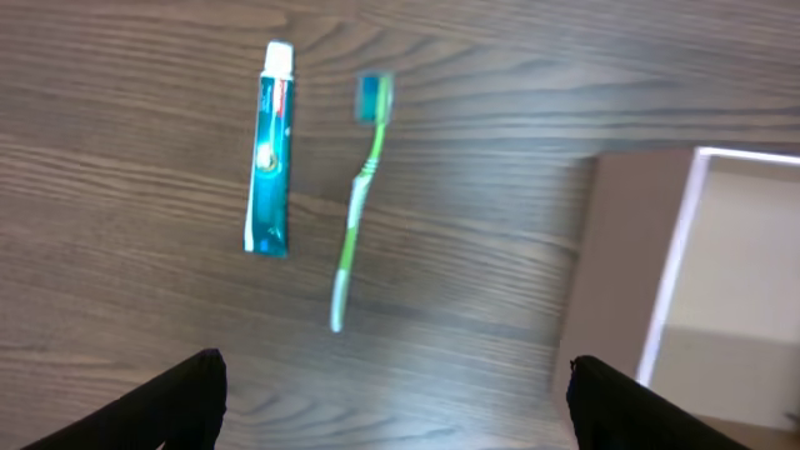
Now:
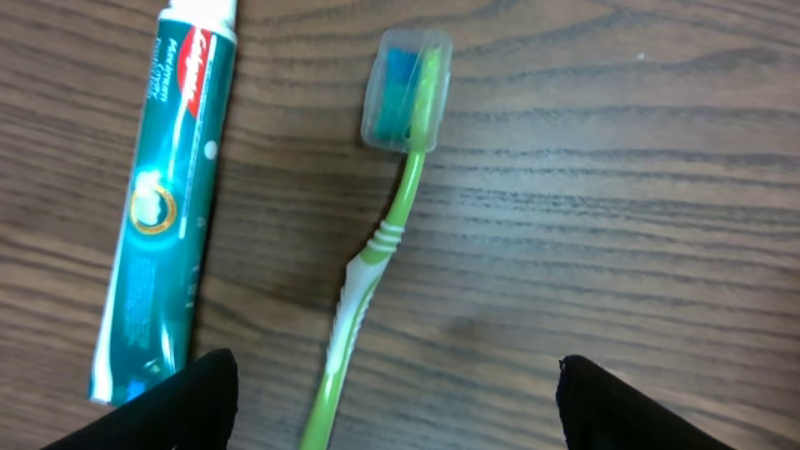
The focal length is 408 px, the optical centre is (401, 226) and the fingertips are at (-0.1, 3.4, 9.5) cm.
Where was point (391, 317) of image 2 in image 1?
[377, 203]
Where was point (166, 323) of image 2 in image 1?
[276, 211]
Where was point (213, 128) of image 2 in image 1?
[288, 121]
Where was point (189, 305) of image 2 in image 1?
[284, 203]
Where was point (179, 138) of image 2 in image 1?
[274, 128]
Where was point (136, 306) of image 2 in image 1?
[263, 204]
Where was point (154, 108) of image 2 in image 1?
[262, 116]
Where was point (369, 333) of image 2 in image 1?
[367, 212]
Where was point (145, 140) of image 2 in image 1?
[260, 130]
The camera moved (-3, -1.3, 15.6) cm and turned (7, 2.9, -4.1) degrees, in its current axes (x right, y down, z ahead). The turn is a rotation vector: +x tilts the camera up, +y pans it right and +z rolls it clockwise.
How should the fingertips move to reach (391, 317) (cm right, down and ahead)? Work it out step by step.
In image 1: (377, 203)
Lens distortion: small
Corrected for the turn = (377, 203) rotated by (-7, -2.9, 4.1) degrees = (356, 250)
Disparity in y = 250 - 317 = -67 px
Pixels from centre = 250 - 226 = 24 px
Depth = (focal length · move down - pixels from centre · move ahead) / disparity = (408 · (-1.3) - 24 · 15.6) / (-67) = (-530.4 - 374.4) / (-67) = -904.8 / (-67) = 13.5 cm
Right of the camera = (x - centre x) · depth / focal length = (391 - 401) · 13.5 / 408 = -0.3 cm
Down from the camera = (y - centre y) · depth / focal length = (317 - 226) · 13.5 / 408 = 3.0 cm
Offset = (right, down, depth) - fingertips = (-0.3, 3.0, 13.5) - (-0.1, 3.4, 9.5) = (-0.2, -0.4, 4.0) cm
Between the fingers? no
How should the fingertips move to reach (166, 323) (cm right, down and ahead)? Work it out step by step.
In image 1: (276, 211)
Lens distortion: small
Corrected for the turn = (276, 211) rotated by (-7, -2.9, 4.1) degrees = (252, 251)
Disparity in x = 252 - 166 = 86 px
Pixels from centre = 252 - 401 = -149 px
Depth = (focal length · move right - pixels from centre · move ahead) / disparity = (408 · (-3) - (-149) · 15.6) / 86 = (-1224 - (-2324.4)) / 86 = 1100.4 / 86 = 12.8 cm
Right of the camera = (x - centre x) · depth / focal length = (166 - 401) · 12.8 / 408 = -7.4 cm
Down from the camera = (y - centre y) · depth / focal length = (323 - 226) · 12.8 / 408 = 3.0 cm
Offset = (right, down, depth) - fingertips = (-7.4, 3.0, 12.8) - (-0.1, 3.4, 9.5) = (-7.3, -0.4, 3.3) cm
Between the fingers? no
